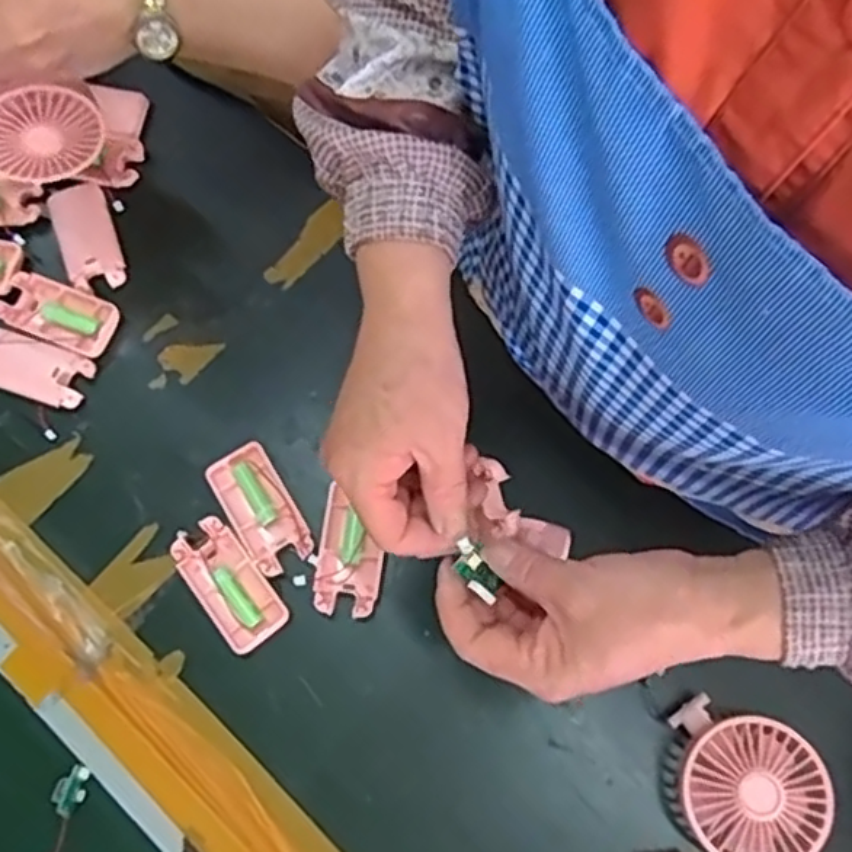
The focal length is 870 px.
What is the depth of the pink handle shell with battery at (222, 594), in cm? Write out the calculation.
Edges: (180, 531), (259, 646)
Actual size ~ 9.9 cm
Size in pixels = sqrt((259 - 180)**2 + (646 - 531)**2) = 140 px
Distance from the camera = focal length * actual size / size in pixels = 870 * 9.9 / 140 = 61.5 cm
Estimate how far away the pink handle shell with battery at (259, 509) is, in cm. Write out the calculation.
Edges: (238, 448), (304, 559)
Actual size ~ 9.4 cm
Size in pixels = sqrt((304 - 238)**2 + (559 - 448)**2) = 129 px
Distance from the camera = focal length * actual size / size in pixels = 870 * 9.4 / 129 = 63.4 cm
